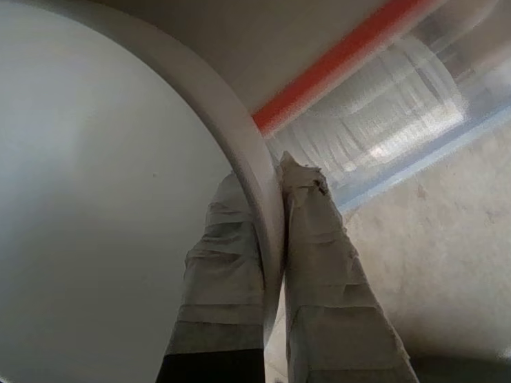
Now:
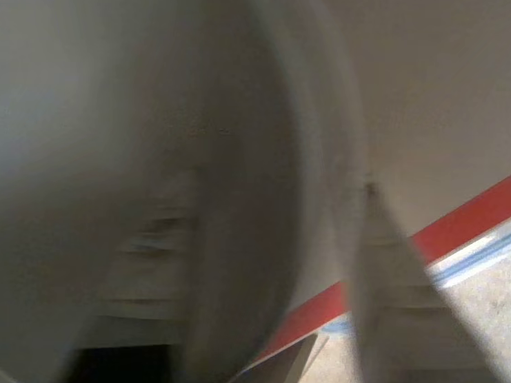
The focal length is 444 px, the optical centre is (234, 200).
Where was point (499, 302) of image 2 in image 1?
[494, 211]
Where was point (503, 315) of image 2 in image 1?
[497, 225]
